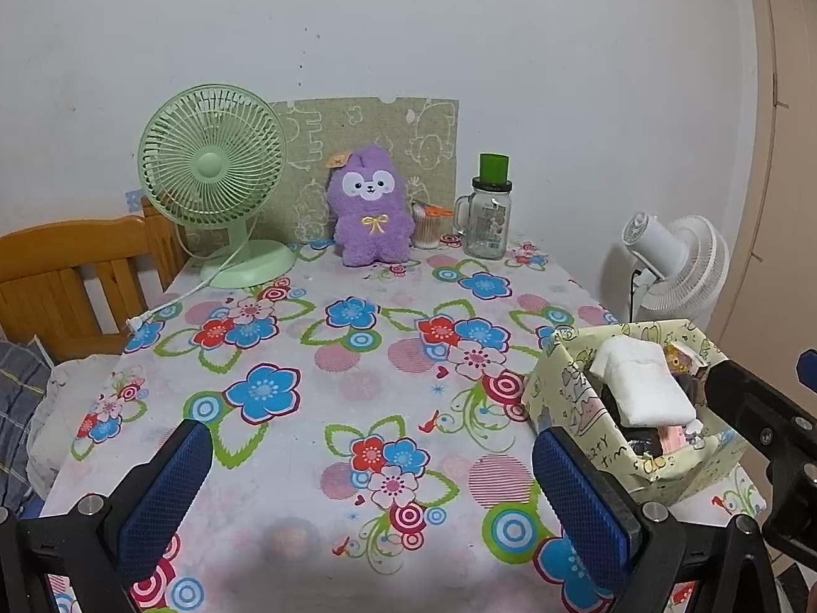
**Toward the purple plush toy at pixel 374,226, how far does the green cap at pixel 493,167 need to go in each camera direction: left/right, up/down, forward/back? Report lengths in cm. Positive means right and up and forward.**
-20.3, -10.5, 3.0

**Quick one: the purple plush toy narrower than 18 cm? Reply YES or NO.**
YES

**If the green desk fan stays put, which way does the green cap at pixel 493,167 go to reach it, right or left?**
left

